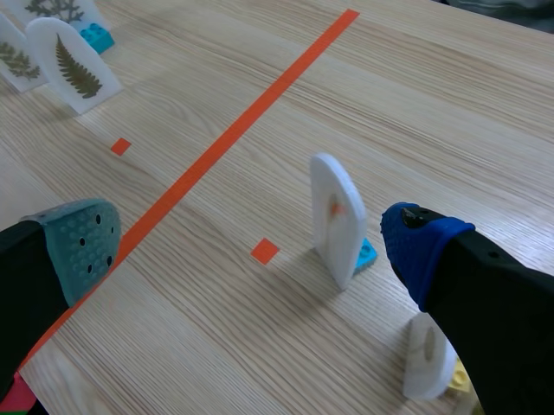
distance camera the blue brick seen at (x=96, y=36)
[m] 0.463m
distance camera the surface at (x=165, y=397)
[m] 0.260m
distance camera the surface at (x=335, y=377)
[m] 0.253m
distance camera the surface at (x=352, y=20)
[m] 0.436m
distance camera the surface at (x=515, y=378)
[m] 0.066m
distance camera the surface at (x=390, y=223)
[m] 0.107m
